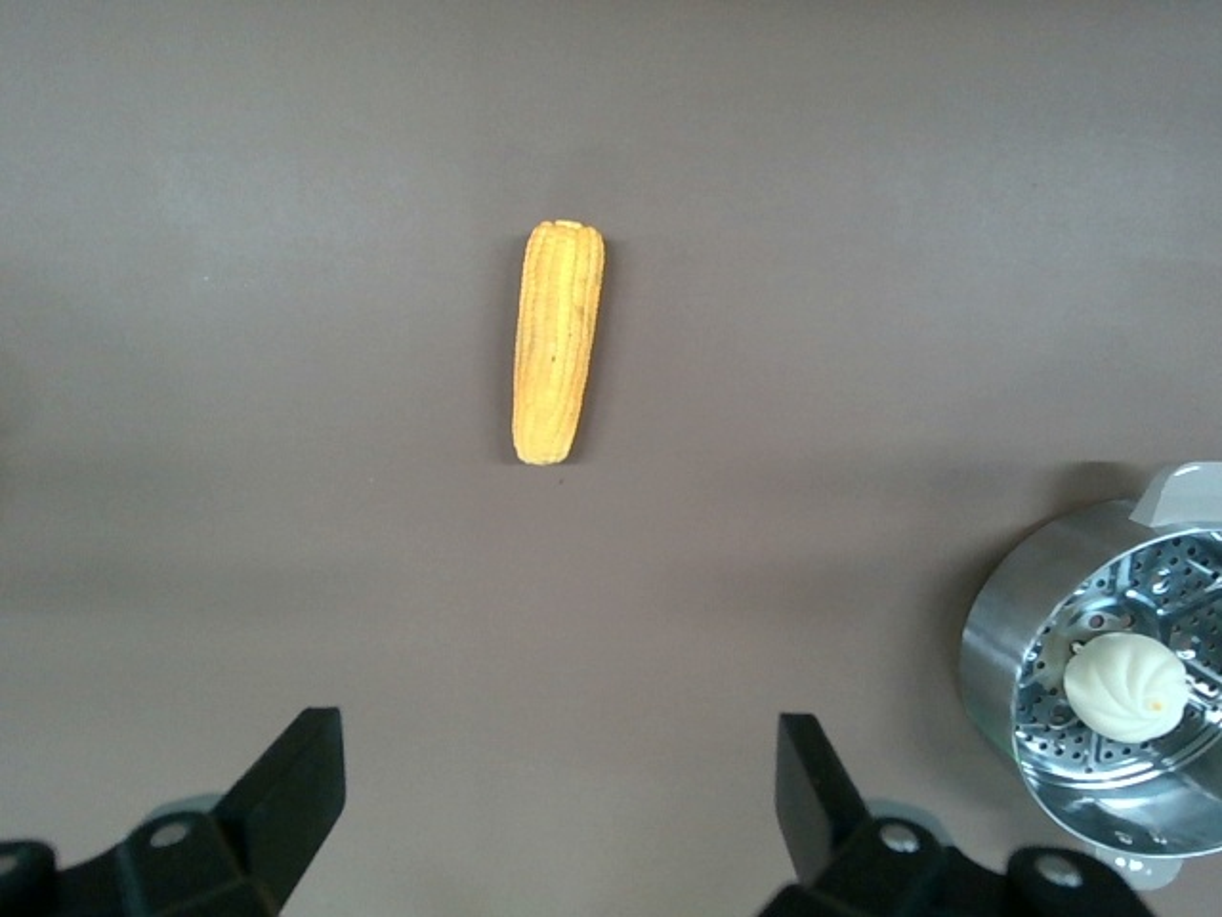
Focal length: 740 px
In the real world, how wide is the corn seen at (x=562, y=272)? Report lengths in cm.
Close to 4.7 cm.
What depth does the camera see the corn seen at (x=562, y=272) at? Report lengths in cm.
The corn seen at (x=562, y=272) sits about 45.6 cm away.
